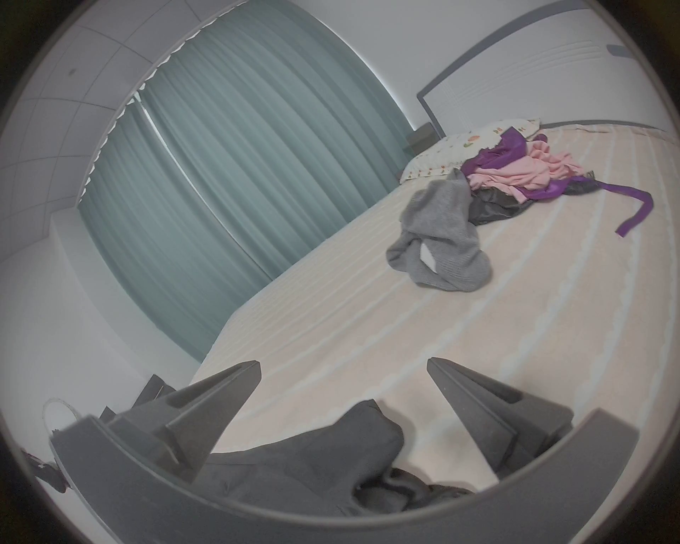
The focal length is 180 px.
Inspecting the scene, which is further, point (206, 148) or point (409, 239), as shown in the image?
point (206, 148)

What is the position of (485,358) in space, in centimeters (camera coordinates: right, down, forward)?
(14.8, 8.8, 14.4)

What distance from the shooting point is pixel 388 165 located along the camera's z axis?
134.9 centimetres

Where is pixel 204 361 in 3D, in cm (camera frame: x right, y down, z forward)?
(-72.3, 48.0, 78.9)

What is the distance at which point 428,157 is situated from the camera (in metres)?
0.76

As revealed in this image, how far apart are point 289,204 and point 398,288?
4.099 ft

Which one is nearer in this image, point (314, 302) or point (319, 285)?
point (314, 302)

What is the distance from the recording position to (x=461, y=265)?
0.21 m

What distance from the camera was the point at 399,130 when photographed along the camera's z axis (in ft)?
4.09

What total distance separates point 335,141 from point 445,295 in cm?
141.4

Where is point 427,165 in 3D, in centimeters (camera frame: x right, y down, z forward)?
(43.6, -52.5, 77.6)

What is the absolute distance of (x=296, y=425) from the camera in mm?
214

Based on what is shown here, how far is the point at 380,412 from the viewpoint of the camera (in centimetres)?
15.9

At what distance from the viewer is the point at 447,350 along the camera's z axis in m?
0.18

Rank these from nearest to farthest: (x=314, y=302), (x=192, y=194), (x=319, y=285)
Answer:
(x=314, y=302), (x=319, y=285), (x=192, y=194)

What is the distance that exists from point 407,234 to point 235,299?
1.67m

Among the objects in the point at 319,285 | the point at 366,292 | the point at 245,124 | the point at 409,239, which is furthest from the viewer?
the point at 245,124

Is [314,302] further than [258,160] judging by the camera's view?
No

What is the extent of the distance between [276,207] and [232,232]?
1.383 ft

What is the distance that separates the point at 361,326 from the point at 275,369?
0.22 metres

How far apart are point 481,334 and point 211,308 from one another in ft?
6.64

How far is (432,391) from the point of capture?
15.6 centimetres

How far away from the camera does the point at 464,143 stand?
0.52m
